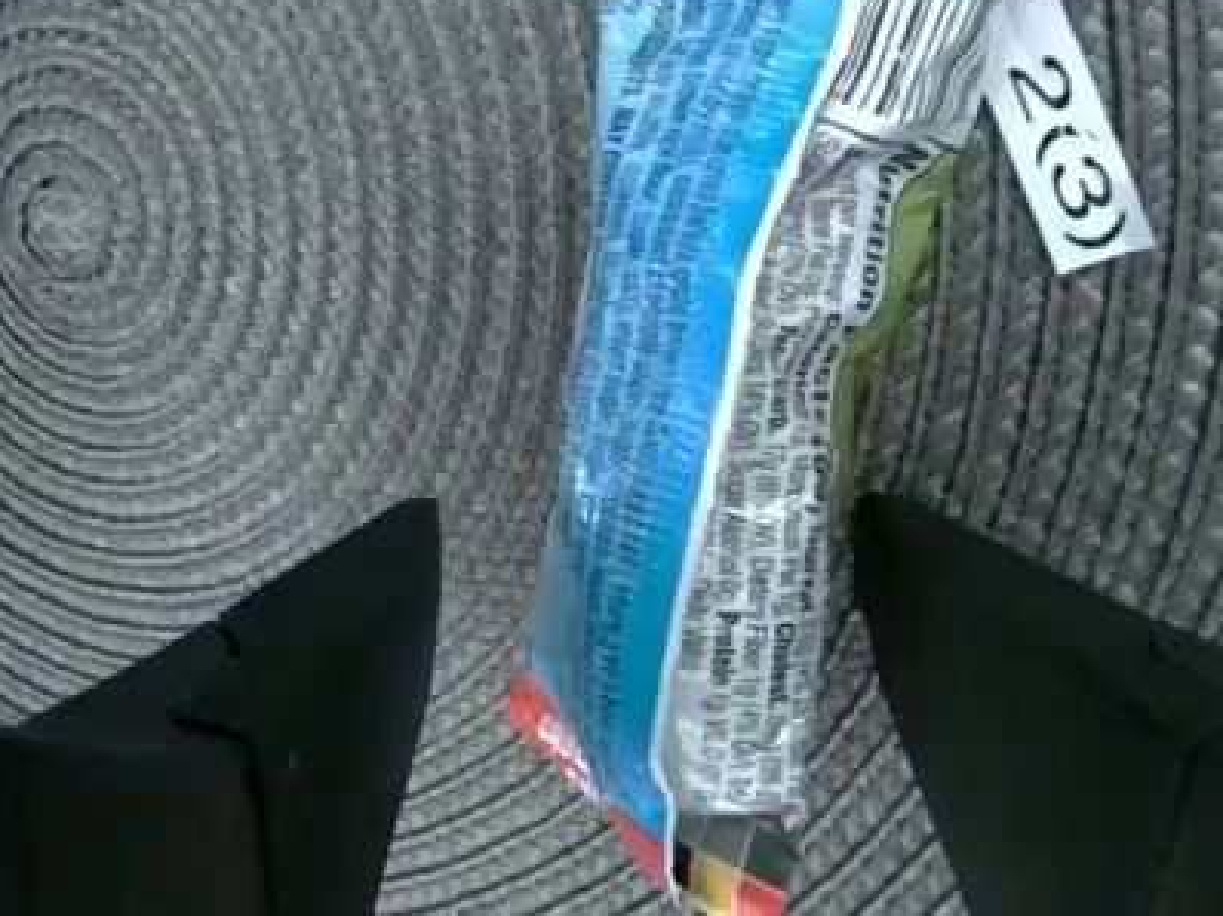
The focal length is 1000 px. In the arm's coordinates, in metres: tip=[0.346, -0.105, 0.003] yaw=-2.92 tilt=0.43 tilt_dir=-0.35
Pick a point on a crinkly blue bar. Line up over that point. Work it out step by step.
Crinkly blue bar: pixel (714, 364)
Going straight down, the gripper lands at: (658, 545)
Gap right in the picture: about 0.009 m
Gap up in the picture: about 0.022 m
Picture right, in the arm's axes = (cos(yaw), sin(yaw)) = (cos(-2.92), sin(-2.92)) = (-0.976, -0.220)
Picture up, in the arm's axes = (-sin(yaw), cos(yaw)) = (0.220, -0.976)
Move = gap right * picture right + gap up * picture up = 0.009 * (-0.976, -0.220) + 0.022 * (0.220, -0.976) = (-0.004, -0.023) m
Target = tip + move = (0.346, -0.105) + (-0.004, -0.023) = (0.342, -0.128) m
Length of the move = sqrt((-0.004)^2 + (-0.023)^2) = 0.023 m
Lined up already (within 0.02 m)? 0.023 >= 0.02, so no
